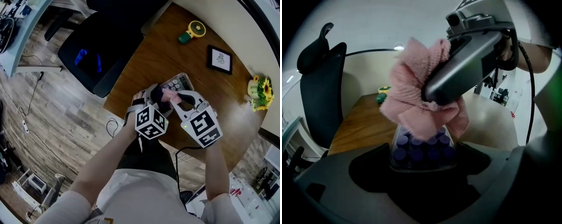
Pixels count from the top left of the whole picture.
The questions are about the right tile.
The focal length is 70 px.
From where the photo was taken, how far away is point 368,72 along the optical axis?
0.281 meters

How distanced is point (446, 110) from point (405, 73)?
59 millimetres

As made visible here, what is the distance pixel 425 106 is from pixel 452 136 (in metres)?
0.104

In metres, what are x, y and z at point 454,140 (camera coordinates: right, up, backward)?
(0.062, -0.061, -0.120)

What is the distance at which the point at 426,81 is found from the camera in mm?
65

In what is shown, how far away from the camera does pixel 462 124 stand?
8.1cm

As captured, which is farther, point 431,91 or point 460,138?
point 460,138

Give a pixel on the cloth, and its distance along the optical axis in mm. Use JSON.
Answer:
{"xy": [419, 100], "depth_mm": 65}

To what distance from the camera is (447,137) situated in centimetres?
9.2

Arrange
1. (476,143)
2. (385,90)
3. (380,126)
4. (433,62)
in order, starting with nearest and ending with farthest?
1. (433,62)
2. (476,143)
3. (380,126)
4. (385,90)

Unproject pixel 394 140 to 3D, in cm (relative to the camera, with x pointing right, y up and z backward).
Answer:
(-4.5, -4.5, -9.2)

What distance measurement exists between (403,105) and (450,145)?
0.085 meters

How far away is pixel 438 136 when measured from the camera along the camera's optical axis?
99 mm

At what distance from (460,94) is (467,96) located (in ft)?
1.625

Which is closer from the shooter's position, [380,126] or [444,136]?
[444,136]

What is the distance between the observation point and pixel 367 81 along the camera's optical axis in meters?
0.299

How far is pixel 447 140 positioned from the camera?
3.41 inches

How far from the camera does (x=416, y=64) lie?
4.9cm
